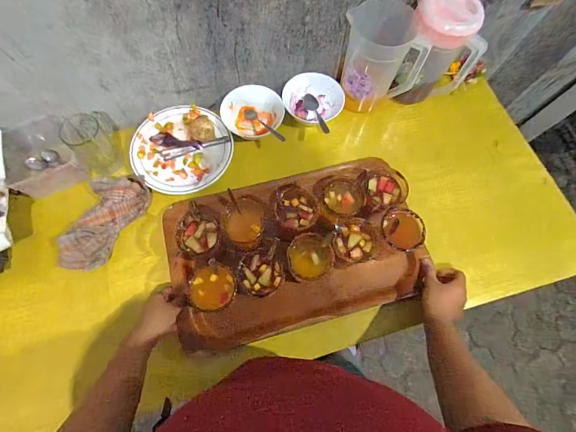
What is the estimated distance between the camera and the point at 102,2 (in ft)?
1.591

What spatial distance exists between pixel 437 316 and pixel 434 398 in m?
0.124

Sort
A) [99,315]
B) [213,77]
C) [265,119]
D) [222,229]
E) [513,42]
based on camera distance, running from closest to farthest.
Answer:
[222,229] → [99,315] → [213,77] → [265,119] → [513,42]

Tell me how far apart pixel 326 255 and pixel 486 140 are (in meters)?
0.541

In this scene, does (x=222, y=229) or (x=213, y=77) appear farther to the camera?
(x=213, y=77)

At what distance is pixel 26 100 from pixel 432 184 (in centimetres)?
88.5

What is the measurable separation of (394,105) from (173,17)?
0.551m

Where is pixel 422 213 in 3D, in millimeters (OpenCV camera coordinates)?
(324, -7, 785)

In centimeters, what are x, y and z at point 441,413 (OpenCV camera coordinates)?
(21.4, 27.5, 46.6)

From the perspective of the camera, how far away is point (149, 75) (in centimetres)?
64.6

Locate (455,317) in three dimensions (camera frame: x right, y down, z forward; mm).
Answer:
(266, 160, 527)

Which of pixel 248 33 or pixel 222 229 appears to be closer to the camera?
pixel 222 229

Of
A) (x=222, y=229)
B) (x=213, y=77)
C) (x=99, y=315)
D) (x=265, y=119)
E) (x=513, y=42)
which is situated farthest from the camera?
(x=513, y=42)

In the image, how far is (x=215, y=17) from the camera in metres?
0.567

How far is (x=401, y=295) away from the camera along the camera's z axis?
0.625m

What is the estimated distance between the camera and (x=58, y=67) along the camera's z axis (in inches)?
22.30

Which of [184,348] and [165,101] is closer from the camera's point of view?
[184,348]

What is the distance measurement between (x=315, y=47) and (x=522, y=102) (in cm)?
76.7

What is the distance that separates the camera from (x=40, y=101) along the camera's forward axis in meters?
0.628

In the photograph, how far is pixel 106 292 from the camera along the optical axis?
0.614 metres

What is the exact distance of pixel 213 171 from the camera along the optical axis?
70.3 centimetres

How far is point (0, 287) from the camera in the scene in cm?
61.5

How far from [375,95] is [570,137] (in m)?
1.431
